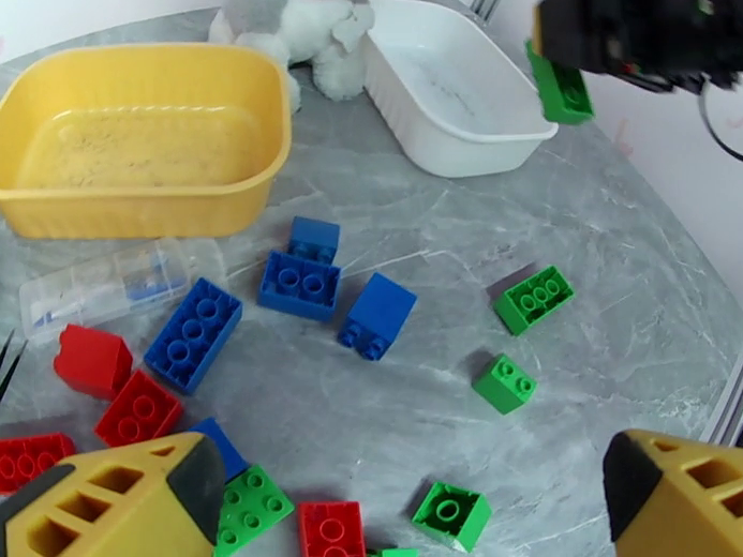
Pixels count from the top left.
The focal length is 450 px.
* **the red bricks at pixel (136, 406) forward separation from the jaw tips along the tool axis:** 0.074 metres
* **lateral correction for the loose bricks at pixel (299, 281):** Left by 0.077 metres
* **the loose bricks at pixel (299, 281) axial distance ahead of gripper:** 0.185 metres
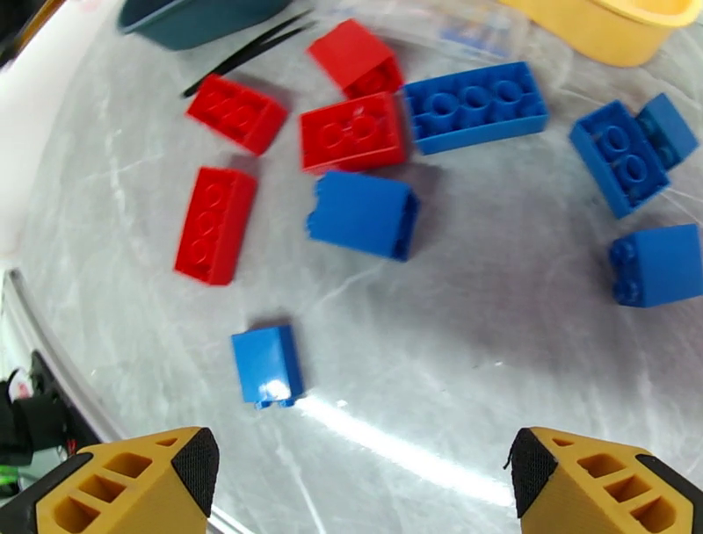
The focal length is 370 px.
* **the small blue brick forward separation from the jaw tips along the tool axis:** 0.082 metres
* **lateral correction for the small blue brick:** Left by 0.050 metres
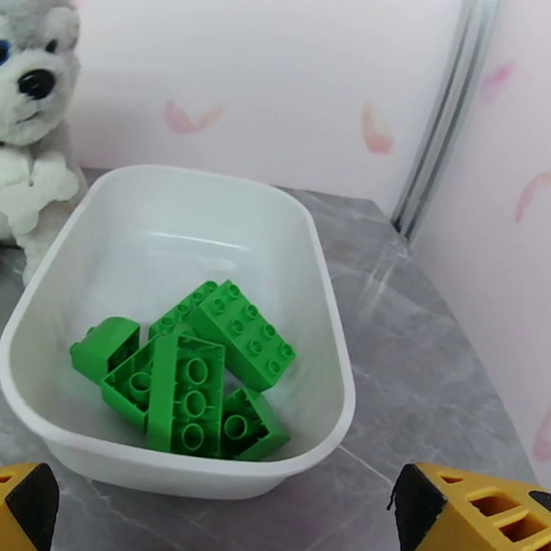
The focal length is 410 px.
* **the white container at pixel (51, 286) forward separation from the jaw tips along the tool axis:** 0.125 metres
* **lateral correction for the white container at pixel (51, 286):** Left by 0.095 metres
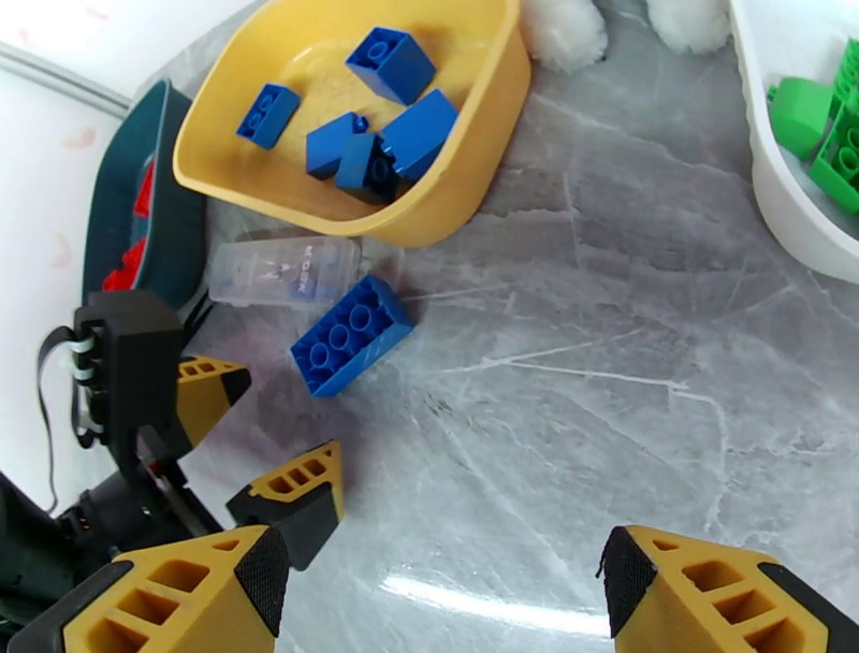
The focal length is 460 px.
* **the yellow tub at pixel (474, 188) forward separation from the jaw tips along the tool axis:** 0.154 metres
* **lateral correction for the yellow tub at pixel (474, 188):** Right by 0.013 metres
